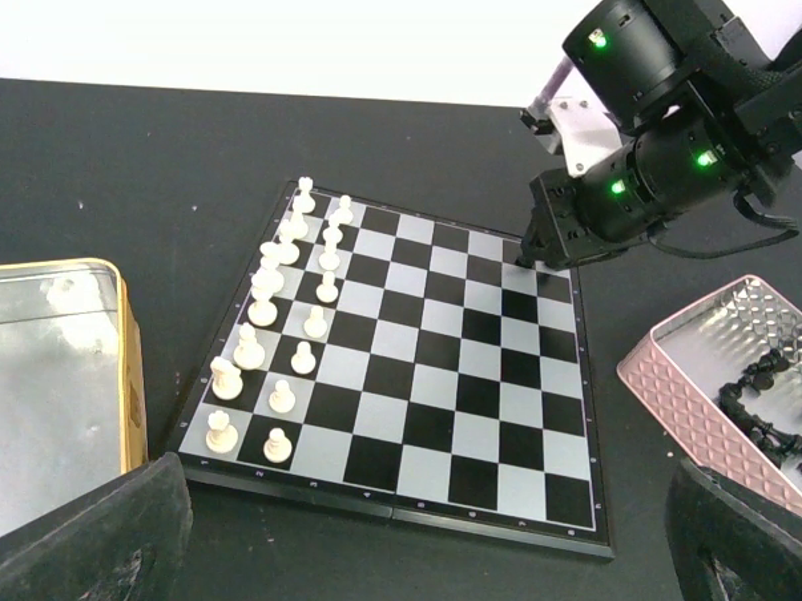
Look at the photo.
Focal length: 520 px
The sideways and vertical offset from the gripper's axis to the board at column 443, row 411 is 0.01 m to the right and 0.14 m down.
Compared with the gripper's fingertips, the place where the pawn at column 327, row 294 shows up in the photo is higher.
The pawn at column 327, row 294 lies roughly 0.30 m from the fingertips.
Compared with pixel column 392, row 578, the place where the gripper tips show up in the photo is higher.
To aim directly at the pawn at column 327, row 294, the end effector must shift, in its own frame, down.
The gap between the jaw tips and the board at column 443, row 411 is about 0.26 m.
